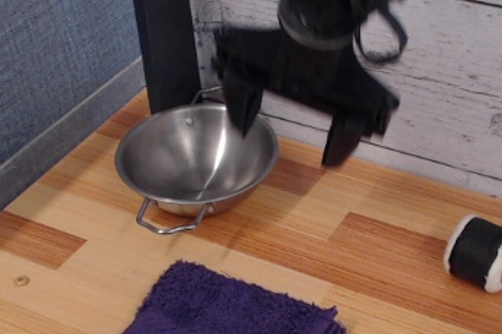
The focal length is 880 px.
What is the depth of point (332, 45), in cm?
40.8
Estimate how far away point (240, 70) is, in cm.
46.4
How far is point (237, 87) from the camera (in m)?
0.466
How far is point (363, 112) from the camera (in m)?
0.464
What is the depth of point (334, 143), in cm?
48.2
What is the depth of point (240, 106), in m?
0.480
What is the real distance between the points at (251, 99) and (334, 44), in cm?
8.9
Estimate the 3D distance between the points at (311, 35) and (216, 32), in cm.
7.0
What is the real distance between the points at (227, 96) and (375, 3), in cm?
11.3
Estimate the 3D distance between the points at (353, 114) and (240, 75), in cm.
6.3
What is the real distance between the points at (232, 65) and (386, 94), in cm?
8.3
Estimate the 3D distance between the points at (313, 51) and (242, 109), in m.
0.073
